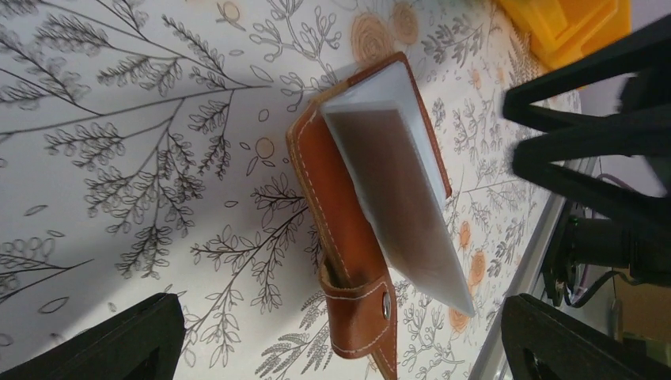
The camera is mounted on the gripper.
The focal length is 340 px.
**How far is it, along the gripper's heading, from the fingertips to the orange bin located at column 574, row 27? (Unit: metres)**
Roughly 0.304 metres

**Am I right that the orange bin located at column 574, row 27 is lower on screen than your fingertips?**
No

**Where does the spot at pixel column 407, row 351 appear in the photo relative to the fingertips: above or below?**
Below

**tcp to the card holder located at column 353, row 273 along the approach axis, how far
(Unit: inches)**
Roughly 0.7 inches

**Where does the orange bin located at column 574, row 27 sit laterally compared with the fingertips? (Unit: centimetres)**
23.0 centimetres to the right

